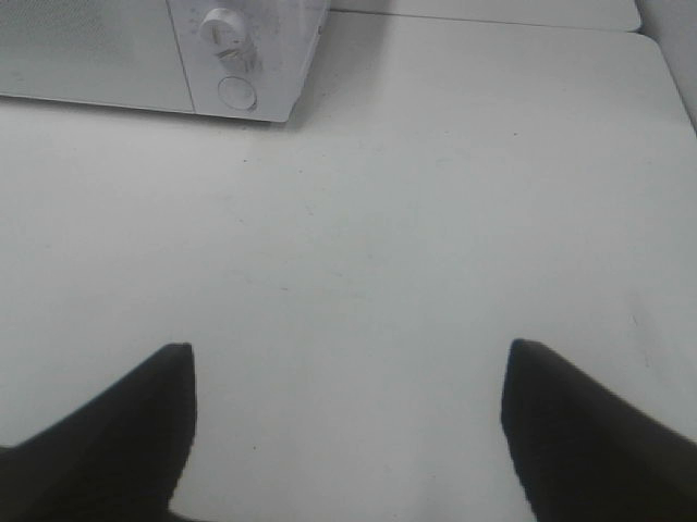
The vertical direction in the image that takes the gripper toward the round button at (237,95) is up.
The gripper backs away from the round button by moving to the right.
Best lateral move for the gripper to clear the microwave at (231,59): right.
